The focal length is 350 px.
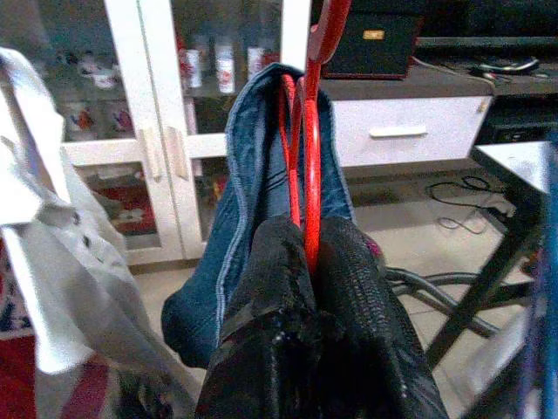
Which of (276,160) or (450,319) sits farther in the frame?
(450,319)

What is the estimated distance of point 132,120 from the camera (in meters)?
0.863

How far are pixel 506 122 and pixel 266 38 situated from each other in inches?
29.50

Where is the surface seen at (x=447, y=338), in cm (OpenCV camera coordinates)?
(29.6, 23.7, 61.8)

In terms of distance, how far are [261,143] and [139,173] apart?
35.03 inches

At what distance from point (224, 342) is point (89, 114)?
96.5cm

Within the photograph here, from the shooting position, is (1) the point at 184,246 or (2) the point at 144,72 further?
(1) the point at 184,246

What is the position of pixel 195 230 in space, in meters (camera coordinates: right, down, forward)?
(-0.256, 0.083, 1.081)

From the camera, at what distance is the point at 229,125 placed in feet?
0.480

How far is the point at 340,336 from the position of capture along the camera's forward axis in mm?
60

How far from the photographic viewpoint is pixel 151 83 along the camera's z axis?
0.807 m

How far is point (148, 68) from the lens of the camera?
2.557 ft

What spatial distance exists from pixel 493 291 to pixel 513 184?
21.4cm

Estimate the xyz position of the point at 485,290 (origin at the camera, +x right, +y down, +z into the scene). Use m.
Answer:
(0.307, 0.129, 0.525)

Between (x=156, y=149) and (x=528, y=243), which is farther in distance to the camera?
(x=156, y=149)

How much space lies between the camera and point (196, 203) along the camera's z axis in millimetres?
1026

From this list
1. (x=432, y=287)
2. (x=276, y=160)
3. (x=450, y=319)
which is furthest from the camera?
(x=432, y=287)

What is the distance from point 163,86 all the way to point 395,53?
0.586 metres

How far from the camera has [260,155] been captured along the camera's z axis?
153mm

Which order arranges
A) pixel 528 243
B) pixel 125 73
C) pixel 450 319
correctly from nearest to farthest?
pixel 528 243 < pixel 450 319 < pixel 125 73

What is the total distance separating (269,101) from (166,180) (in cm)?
85.2

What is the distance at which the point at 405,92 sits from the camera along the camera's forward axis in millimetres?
939

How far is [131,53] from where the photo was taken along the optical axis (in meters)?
0.749
